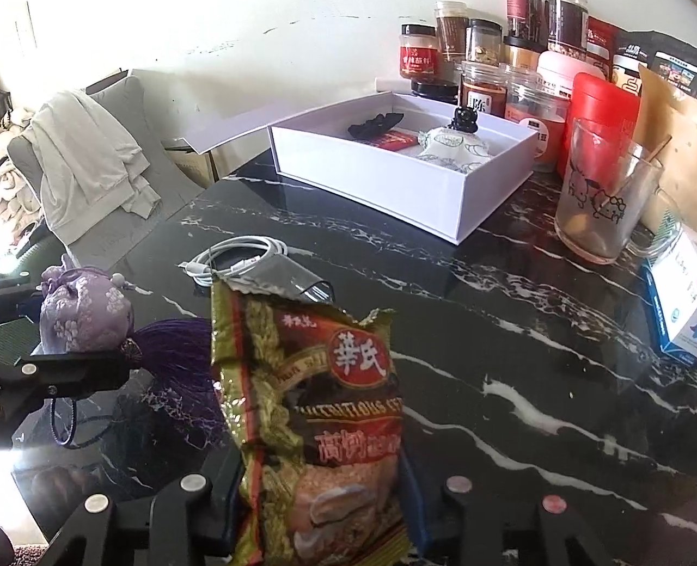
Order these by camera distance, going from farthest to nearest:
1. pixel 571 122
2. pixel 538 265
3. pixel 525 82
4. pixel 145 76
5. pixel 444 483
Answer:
pixel 145 76
pixel 525 82
pixel 571 122
pixel 538 265
pixel 444 483

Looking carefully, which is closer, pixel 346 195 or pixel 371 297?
pixel 371 297

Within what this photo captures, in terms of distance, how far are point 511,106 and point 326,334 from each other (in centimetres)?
42.4

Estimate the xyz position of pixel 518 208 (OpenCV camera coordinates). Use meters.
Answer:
(0.174, -0.081, 0.307)

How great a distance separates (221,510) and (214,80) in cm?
98.6

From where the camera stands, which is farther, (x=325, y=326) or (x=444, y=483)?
(x=325, y=326)

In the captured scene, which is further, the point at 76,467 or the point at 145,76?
the point at 145,76

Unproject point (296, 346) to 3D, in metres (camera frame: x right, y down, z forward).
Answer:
(-0.014, 0.017, 0.089)

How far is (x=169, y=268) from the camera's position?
261 millimetres

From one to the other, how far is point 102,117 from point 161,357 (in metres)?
0.949

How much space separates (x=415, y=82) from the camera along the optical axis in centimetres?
44.0

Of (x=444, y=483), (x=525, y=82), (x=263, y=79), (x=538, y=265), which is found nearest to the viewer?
(x=444, y=483)

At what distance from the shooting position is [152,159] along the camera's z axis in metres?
0.816

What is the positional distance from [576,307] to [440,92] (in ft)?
1.221

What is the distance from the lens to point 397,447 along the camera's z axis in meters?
0.089

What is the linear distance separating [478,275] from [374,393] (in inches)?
6.67

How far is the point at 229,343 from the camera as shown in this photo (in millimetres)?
81

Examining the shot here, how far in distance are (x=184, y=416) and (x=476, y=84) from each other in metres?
0.487

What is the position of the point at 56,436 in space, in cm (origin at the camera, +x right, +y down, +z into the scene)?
(-19.7, 9.6, 14.2)

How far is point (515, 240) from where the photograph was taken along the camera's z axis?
26.7cm

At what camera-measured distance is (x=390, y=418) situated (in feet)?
0.306

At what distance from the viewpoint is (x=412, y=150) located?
1.323 feet

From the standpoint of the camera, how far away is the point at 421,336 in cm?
19.6
